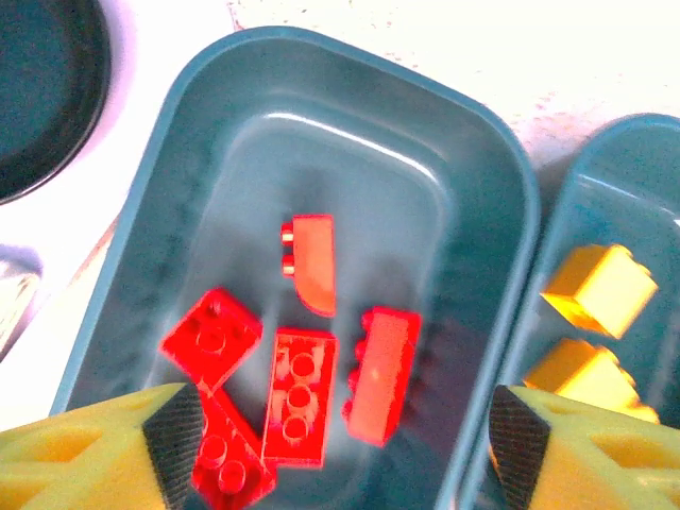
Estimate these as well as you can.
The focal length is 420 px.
1. How far the fingers are from the black round bowl seen at column 37, row 96? [cm]
21.2 centimetres
2. What lateral offset do the fingertips have to make up to be aligned with the dark teal tub seen at column 214, row 159? [cm]
7.0 centimetres to the left
3. Along the tool's pointing axis, how far past the tip is the dark teal tub seen at column 214, row 159? [cm]
14.7 centimetres
4. vertical distance from gripper axis to the dark teal tub seen at column 214, row 159 (end-effector frame)? [cm]
1.9 centimetres up
